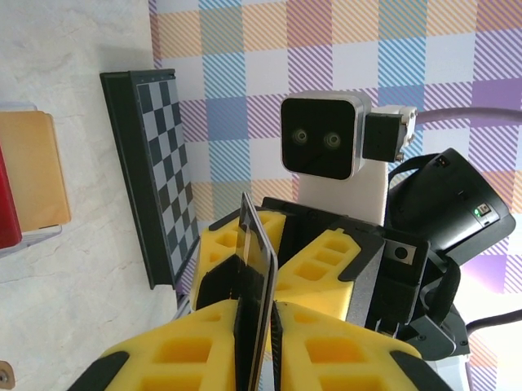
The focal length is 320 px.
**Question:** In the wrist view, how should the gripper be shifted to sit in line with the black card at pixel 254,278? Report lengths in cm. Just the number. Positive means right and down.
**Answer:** (-0.1, -1.8)

